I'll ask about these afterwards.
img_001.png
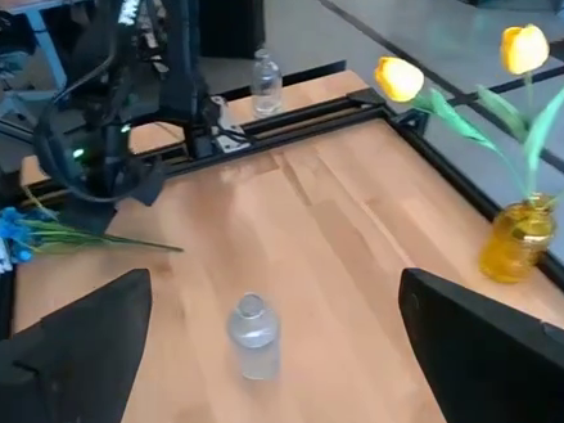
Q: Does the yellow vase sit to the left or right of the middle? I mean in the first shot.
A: right
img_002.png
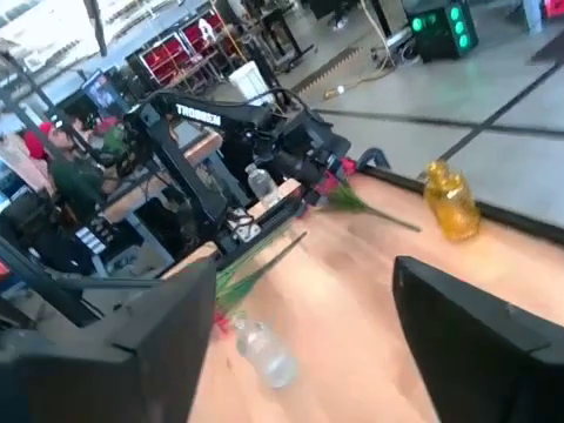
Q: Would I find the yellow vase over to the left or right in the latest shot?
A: right
